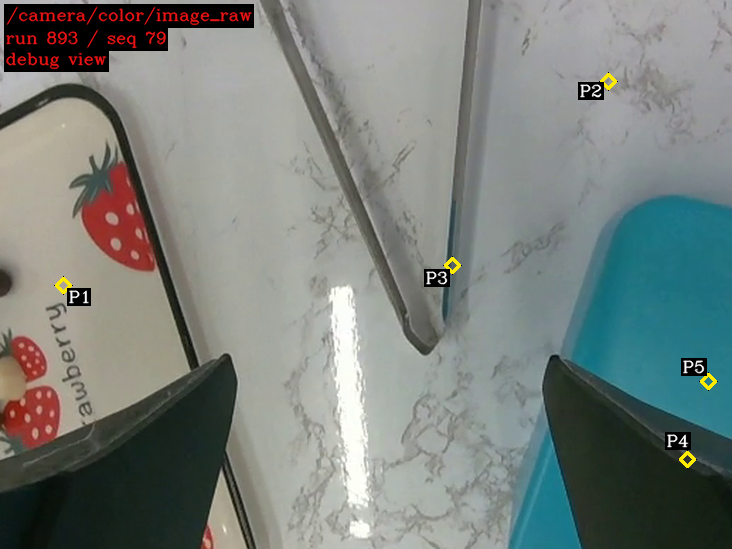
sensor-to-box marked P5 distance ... 20.6cm
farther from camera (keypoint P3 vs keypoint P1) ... Keypoint P1
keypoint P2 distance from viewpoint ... 27.7cm
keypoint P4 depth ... 7.8cm
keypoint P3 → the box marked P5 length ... 13.7cm
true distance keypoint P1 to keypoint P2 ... 35.5cm
